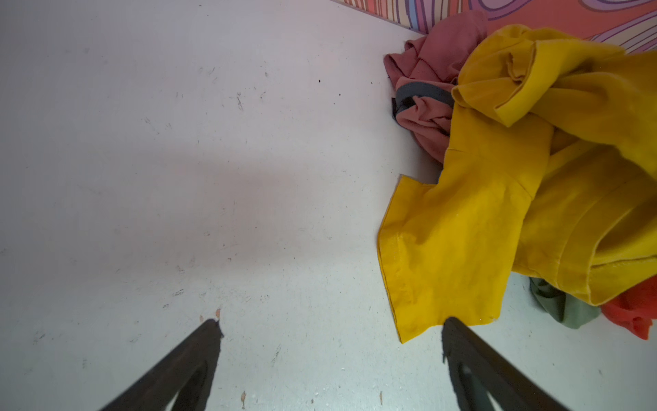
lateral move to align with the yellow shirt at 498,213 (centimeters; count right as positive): 15.9
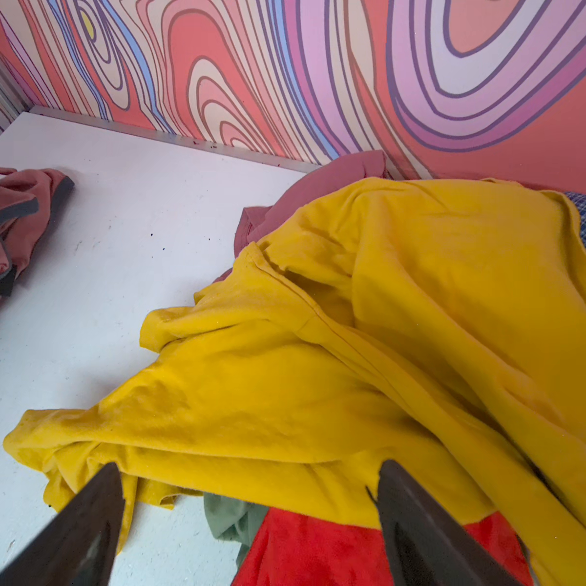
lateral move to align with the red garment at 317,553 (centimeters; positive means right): 4.4
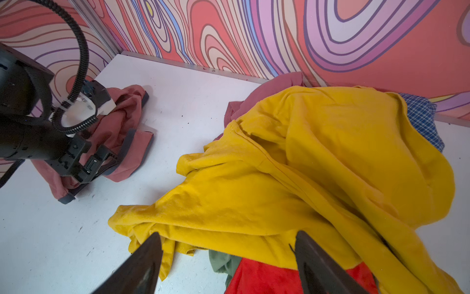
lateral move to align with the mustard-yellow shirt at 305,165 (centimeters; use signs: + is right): 9.8
